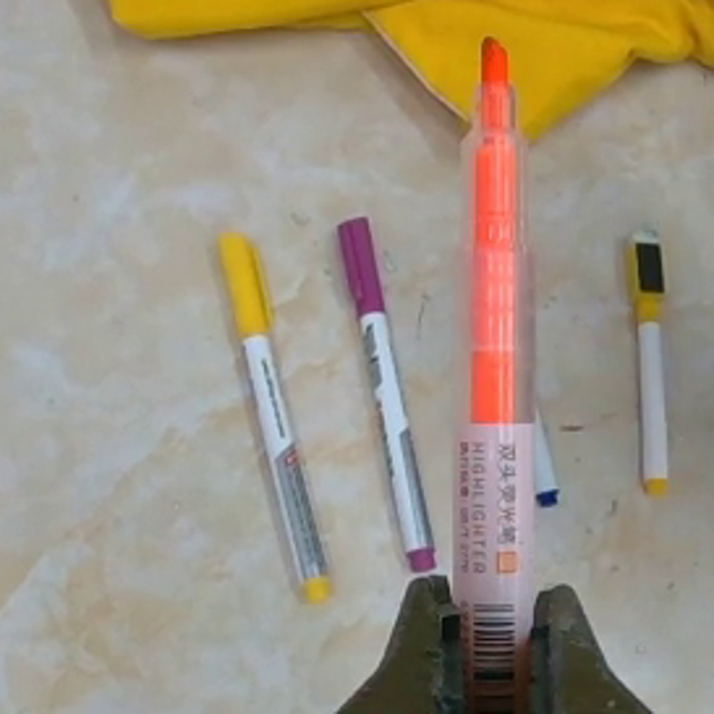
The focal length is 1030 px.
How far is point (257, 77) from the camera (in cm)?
41.2
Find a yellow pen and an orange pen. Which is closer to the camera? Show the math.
Yellow pen: pixel (247, 294), depth ≈ 37.6 cm
Orange pen: pixel (498, 438), depth ≈ 11.8 cm
Depths: 11.8 < 37.6
Closer: orange pen
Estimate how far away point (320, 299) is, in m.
0.393
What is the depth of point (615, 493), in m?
0.403
